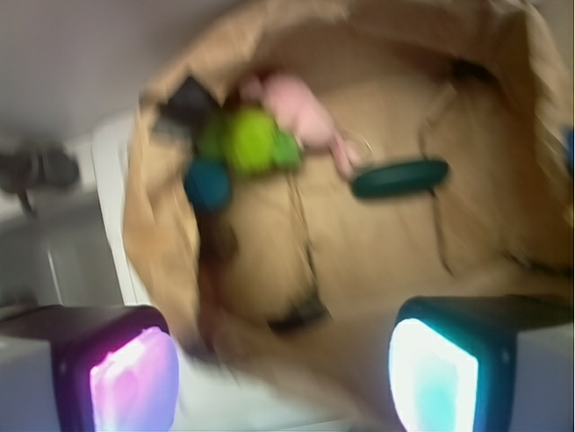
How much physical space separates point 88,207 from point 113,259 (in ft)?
0.179

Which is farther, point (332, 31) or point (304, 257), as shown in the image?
point (304, 257)

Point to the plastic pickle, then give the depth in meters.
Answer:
[400, 178], 0.208 meters

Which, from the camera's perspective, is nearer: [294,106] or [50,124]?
[294,106]

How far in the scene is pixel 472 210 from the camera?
0.226m

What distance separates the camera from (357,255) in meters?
0.232

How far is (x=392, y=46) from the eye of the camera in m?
0.211

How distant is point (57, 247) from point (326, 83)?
0.286 metres

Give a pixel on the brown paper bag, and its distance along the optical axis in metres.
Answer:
(503, 135), 0.215 metres

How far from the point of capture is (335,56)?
0.708ft

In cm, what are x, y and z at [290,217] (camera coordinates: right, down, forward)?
(1.4, -0.2, 23.6)

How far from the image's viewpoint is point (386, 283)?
230 mm

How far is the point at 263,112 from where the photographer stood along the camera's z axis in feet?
0.657

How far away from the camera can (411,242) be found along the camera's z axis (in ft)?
0.750

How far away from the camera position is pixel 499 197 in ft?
0.733

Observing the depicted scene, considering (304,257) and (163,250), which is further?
(304,257)

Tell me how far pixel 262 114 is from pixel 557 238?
0.210 meters

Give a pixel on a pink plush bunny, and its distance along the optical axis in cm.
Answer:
(301, 112), 20.0 cm

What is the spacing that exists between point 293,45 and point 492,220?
0.201 meters

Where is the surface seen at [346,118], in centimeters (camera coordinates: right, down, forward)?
(5.9, -8.2, 23.7)
